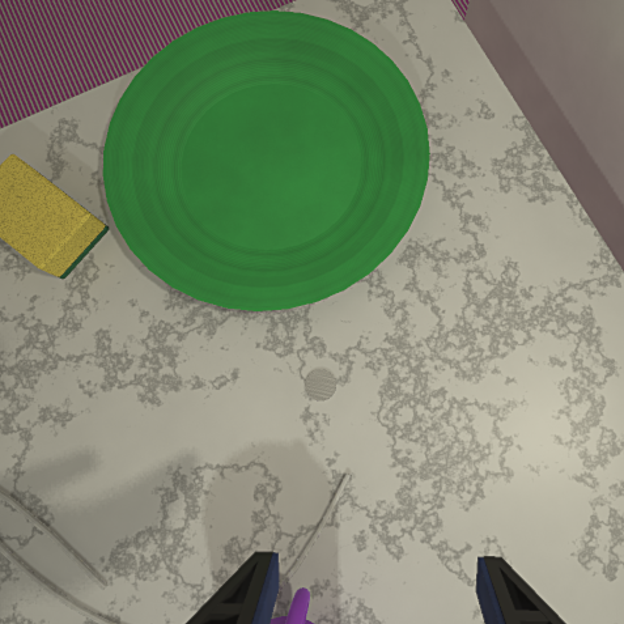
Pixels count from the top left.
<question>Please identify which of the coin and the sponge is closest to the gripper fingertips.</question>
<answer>The coin.</answer>
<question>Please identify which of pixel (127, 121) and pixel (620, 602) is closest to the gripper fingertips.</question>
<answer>Pixel (620, 602).</answer>
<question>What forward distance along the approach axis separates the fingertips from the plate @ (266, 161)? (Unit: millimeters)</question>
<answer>332 mm.</answer>
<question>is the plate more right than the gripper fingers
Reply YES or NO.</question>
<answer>NO.</answer>
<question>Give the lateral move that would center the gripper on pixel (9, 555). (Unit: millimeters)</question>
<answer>270 mm left.</answer>
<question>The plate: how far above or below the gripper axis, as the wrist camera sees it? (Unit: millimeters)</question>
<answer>142 mm up.</answer>
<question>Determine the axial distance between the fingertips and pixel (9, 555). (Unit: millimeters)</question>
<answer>212 mm.</answer>
